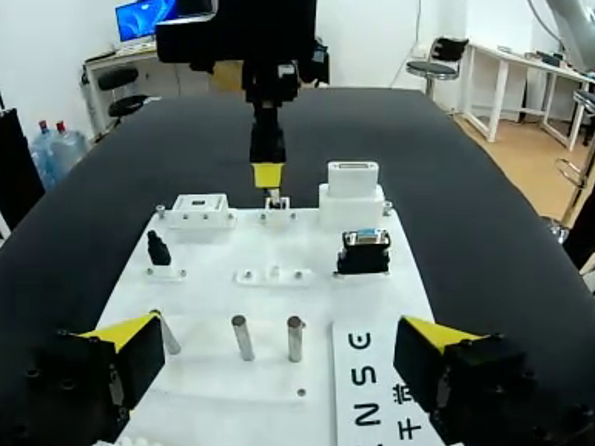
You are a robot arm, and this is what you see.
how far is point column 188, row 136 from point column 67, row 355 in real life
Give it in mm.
Just about 505 millimeters.
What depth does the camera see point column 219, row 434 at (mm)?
Maybe 155 millimeters.
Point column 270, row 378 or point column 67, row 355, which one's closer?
The closer one is point column 67, row 355.
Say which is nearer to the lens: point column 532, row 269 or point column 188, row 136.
Point column 532, row 269, it seems.
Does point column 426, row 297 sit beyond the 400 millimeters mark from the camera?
No.
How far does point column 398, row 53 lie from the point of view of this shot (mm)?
Estimated at 2544 millimeters.
